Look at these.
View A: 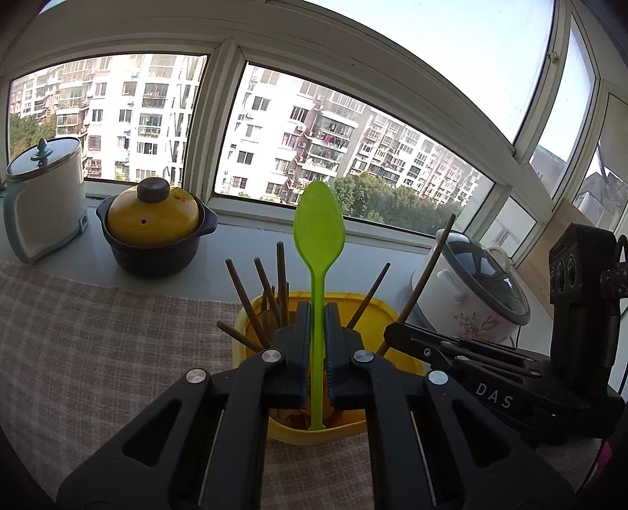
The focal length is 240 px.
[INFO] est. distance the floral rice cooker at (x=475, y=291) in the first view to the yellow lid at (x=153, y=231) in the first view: 18.1 inches
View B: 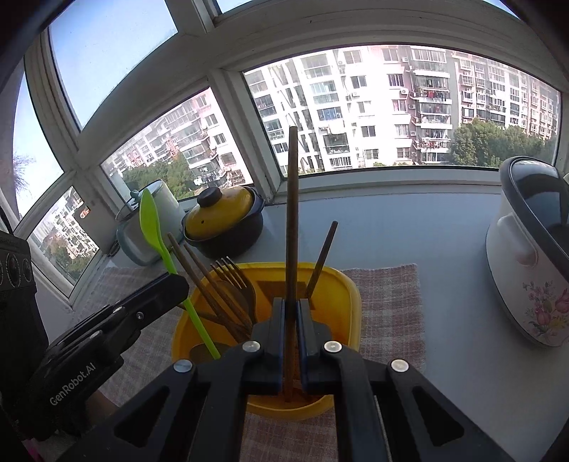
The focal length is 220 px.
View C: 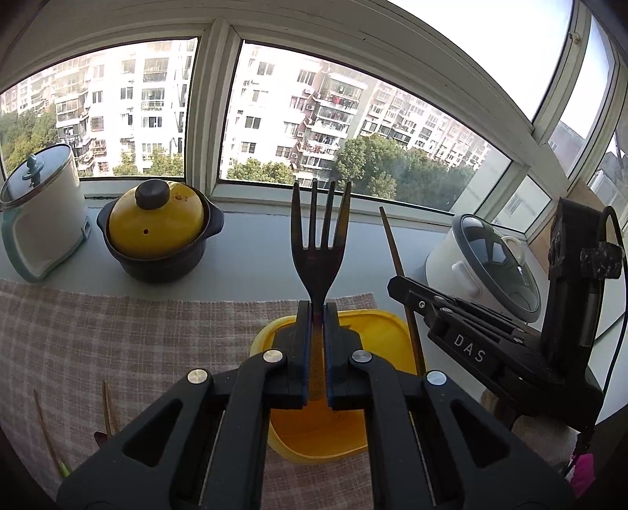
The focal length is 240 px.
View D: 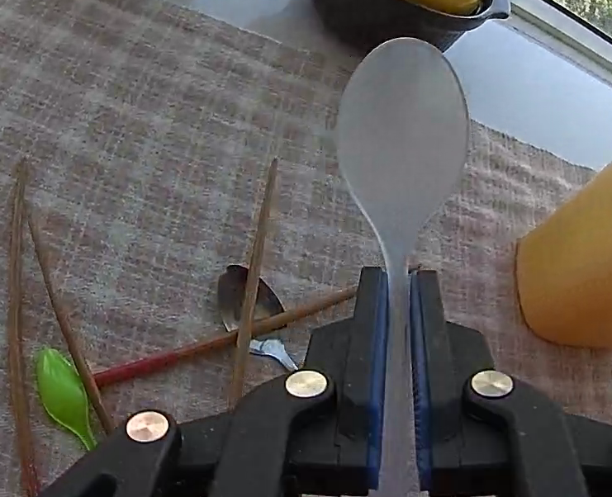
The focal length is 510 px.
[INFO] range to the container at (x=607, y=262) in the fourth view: 10.4 inches
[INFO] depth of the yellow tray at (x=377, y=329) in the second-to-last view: 8.6 inches
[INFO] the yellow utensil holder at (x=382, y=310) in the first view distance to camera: 8.5 inches
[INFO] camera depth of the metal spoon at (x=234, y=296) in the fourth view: 10.4 inches
